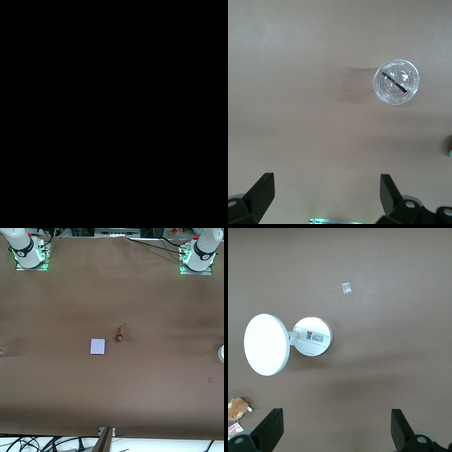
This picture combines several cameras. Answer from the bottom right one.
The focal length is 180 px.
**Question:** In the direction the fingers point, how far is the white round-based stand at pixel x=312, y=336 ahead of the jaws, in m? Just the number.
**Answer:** 0.393

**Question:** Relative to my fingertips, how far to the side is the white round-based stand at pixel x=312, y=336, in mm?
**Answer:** left by 101

